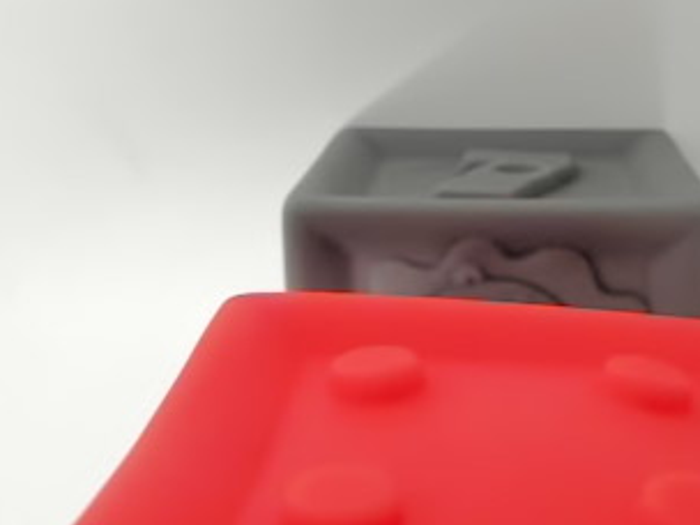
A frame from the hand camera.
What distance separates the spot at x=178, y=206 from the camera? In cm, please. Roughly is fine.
20 cm from the camera.
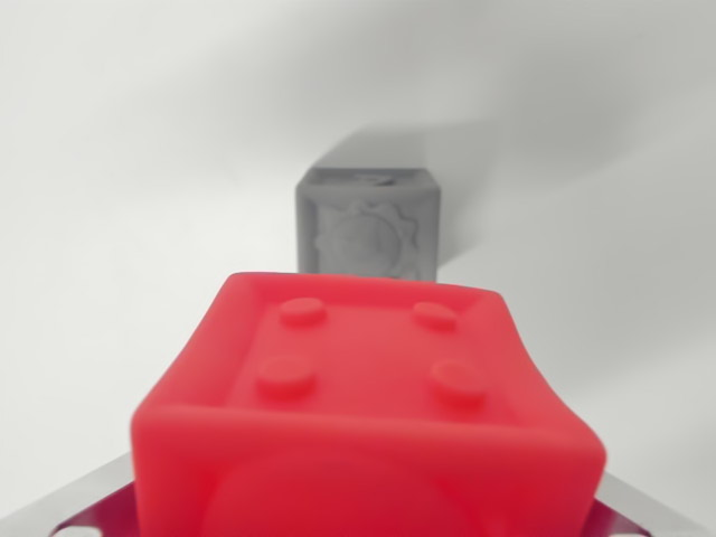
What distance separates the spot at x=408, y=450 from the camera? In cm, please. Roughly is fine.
7 cm from the camera.
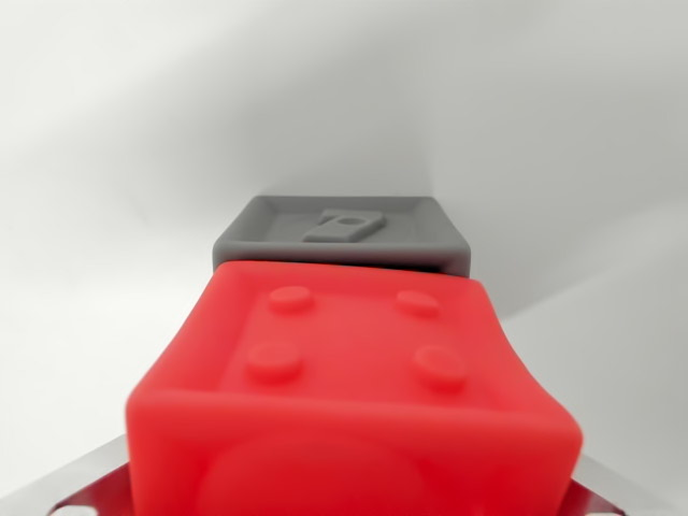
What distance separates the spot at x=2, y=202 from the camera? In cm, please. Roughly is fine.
16 cm from the camera.
